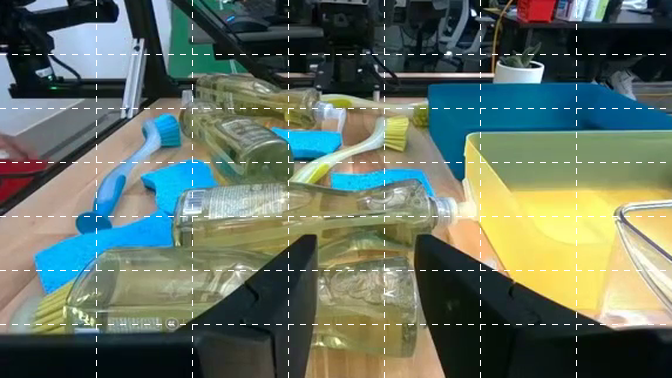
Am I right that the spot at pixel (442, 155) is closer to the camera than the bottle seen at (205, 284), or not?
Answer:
No
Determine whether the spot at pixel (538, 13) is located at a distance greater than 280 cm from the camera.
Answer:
No
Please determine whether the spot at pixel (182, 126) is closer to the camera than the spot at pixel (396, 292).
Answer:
No
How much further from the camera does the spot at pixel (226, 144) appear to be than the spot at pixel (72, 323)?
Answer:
About 21.6 cm
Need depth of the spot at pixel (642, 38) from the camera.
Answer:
About 249.1 cm
